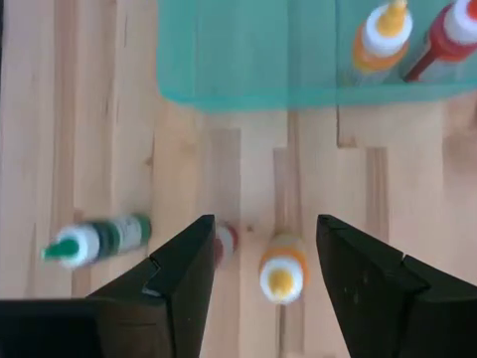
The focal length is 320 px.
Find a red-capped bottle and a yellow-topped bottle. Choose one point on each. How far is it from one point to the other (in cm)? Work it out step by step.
Red-capped bottle: pixel (465, 24), depth ~ 18.4 cm
Yellow-topped bottle: pixel (381, 41), depth ~ 19.3 cm
Gap in the image plane ~ 4.5 cm
Depth gap = 19.3 - 18.4 = 0.9 cm
Total distance = sqrt(gap in the image plane**2 + depth gap**2) = sqrt(4.5**2 + 0.9**2) = 4.6 cm
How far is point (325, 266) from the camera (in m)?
0.098
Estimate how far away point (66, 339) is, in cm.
3.4
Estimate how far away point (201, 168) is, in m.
0.312
